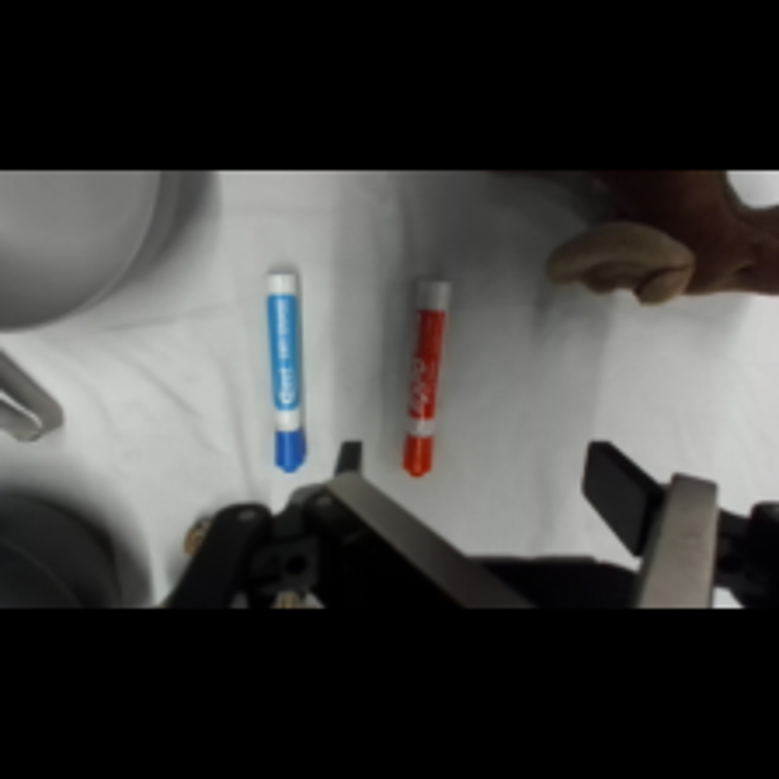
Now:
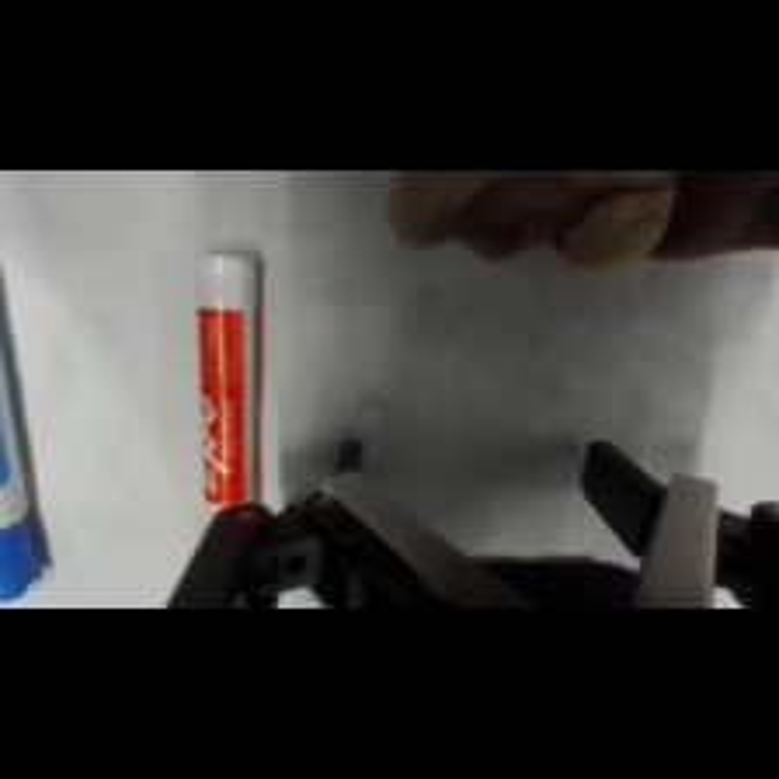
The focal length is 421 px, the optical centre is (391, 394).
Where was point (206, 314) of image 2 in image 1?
[425, 313]
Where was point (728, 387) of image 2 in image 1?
[718, 363]
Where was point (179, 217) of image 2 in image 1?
[405, 255]
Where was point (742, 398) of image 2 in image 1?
[726, 369]
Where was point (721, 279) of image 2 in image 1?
[719, 298]
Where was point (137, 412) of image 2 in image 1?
[368, 366]
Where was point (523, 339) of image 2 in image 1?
[597, 330]
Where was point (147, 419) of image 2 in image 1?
[374, 370]
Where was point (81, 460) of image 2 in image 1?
[333, 393]
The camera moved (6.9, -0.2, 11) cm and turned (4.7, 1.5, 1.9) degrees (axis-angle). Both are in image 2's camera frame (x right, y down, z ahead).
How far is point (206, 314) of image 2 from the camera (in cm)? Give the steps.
In image 1: (425, 313)
Lens distortion: small
With the camera's turn undone = (425, 313) rotated by (-4.7, -1.5, -1.9) degrees = (411, 348)
Shift in x = 411 - 206 = 205 px
Pixels from centre = 411 - 391 = 20 px
Depth = (focal length * move right - pixels from centre * move ahead) / shift = (421 * 6.9 - 20 * 11) / 205 = (2904.9 - 220) / 205 = 2684.9 / 205 = 13.1 cm
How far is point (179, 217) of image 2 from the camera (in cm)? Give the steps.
In image 1: (405, 255)
Lens distortion: small
With the camera's turn undone = (405, 255) rotated by (-4.7, -1.5, -1.9) degrees = (390, 292)
Shift in x = 390 - 179 = 211 px
Pixels from centre = 390 - 391 = -1 px
Depth = (focal length * move right - pixels from centre * move ahead) / shift = (421 * 6.9 - (-1) * 11) / 211 = (2904.9 - (-11)) / 211 = 2915.9 / 211 = 13.8 cm
